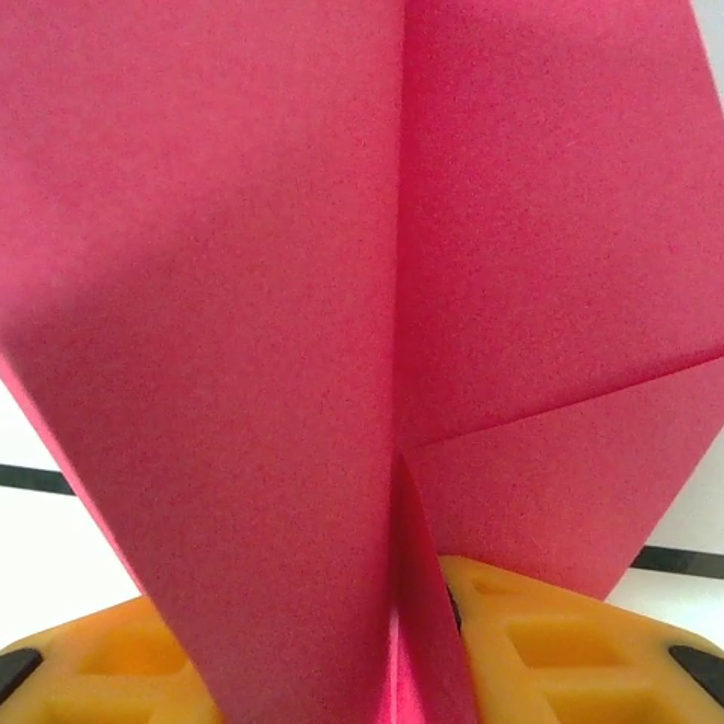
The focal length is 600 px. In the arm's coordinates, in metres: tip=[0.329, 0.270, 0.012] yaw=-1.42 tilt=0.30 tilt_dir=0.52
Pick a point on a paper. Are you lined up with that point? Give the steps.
Paper: at (236, 308)
Where the gripper would land: (350, 588)
Gap right in the picture ≈ -0.005 m
Gap up in the picture ≈ 0.047 m
Picture right, in the arm's axes = (cos(yaw), sin(yaw)) = (cos(-1.42), sin(-1.42)) = (0.150, -0.989)
Picture up, in the arm's axes = (-sin(yaw), cos(yaw)) = (0.989, 0.150)
Move = gap right * picture right + gap up * picture up = -0.005 * (0.150, -0.989) + 0.047 * (0.989, 0.150) = (0.046, 0.012) m
Target = tip + move = (0.329, 0.270) + (0.046, 0.012) = (0.375, 0.282) m
Length of the move = sqrt(0.046^2 + 0.012^2) = 0.048 m
Lined up (within 0.02 m)? 0.048 >= 0.02, so no
